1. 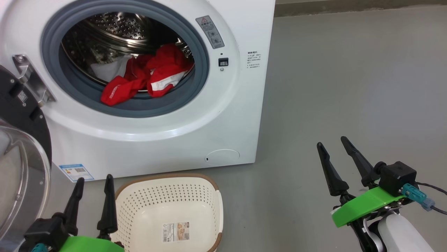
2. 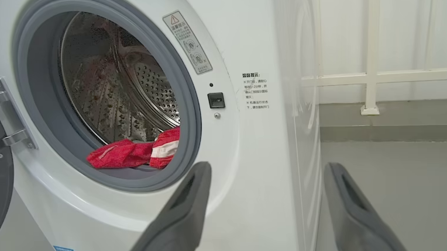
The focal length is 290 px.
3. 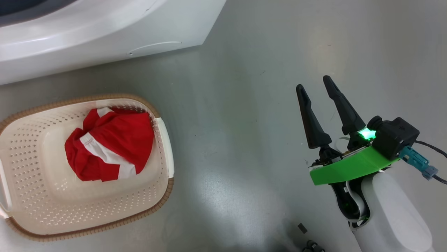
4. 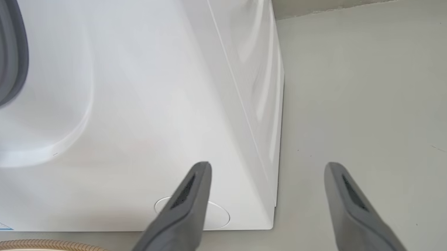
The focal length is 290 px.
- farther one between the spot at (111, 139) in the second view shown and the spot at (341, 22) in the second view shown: spot at (341, 22) in the second view shown
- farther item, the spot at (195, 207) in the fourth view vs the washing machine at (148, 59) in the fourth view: washing machine at (148, 59) in the fourth view
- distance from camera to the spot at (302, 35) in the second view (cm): 47
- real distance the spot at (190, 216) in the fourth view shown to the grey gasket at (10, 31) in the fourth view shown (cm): 26
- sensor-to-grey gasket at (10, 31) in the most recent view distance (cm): 25
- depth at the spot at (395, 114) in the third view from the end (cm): 104
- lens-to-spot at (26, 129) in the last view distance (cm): 35
